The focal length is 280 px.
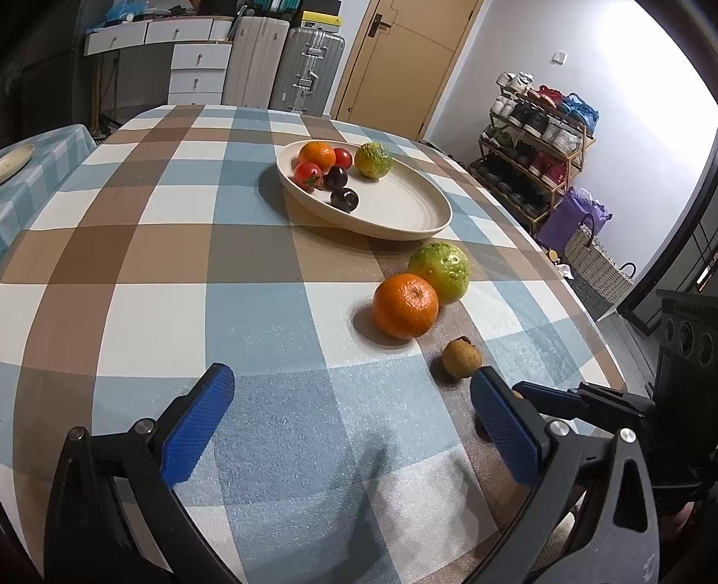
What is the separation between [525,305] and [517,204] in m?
1.451

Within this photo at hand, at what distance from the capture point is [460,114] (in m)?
1.985

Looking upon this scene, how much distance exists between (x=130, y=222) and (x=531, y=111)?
1793 mm

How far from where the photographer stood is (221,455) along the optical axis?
101 millimetres

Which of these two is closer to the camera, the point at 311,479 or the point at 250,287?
the point at 311,479

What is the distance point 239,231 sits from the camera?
0.203 m

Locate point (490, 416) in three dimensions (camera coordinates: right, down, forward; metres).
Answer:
(0.050, 0.047, 0.091)

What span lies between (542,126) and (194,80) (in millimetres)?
1975

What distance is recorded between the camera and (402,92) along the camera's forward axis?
196.5 cm

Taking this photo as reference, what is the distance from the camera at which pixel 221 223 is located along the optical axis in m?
0.202

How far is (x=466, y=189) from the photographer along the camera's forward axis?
1.557 ft

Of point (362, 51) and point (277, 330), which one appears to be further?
point (362, 51)

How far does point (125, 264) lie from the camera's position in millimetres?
144

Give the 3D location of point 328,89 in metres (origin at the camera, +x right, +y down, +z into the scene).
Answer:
(-0.178, -1.224, 1.393)

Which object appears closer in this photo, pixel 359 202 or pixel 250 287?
pixel 250 287

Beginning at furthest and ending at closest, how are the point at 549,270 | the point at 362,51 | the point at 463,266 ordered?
the point at 362,51 → the point at 549,270 → the point at 463,266

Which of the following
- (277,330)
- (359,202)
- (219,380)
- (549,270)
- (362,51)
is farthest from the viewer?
(362,51)

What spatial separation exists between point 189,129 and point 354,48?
2.039 m

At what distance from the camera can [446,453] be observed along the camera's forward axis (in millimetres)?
137

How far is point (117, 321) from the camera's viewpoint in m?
0.119

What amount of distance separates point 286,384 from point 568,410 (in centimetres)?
18.6

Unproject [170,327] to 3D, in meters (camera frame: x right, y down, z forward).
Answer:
(-0.105, 0.021, 0.132)

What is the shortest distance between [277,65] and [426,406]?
176.7 cm
